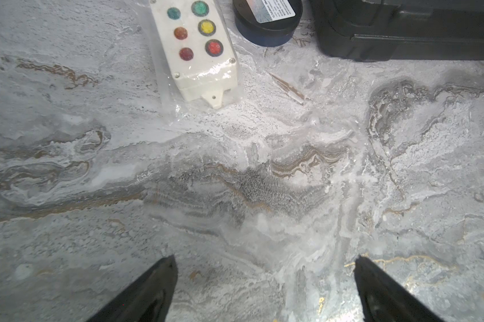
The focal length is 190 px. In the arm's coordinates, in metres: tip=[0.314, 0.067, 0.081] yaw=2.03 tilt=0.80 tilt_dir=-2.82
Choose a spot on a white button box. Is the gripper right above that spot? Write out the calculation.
White button box: pixel (197, 50)
Going straight down, the gripper lands at: (253, 252)
Offset right in the picture ≈ -0.056 m
Offset up in the picture ≈ 0.158 m
Picture right, in the arm's axes = (cos(yaw), sin(yaw)) = (cos(2.03), sin(2.03)) = (-0.443, 0.896)
Picture up, in the arm's axes = (-sin(yaw), cos(yaw)) = (-0.896, -0.443)
Move = offset right · picture right + offset up · picture up = -0.056 · (-0.443, 0.896) + 0.158 · (-0.896, -0.443) = (-0.117, -0.120) m
Target = tip + move = (0.314, 0.067) + (-0.117, -0.120) = (0.197, -0.053) m
Length of the move = √((-0.117)² + (-0.120)²) = 0.168 m
Lined up (within 0.02 m)? 0.168 ≥ 0.02, so no
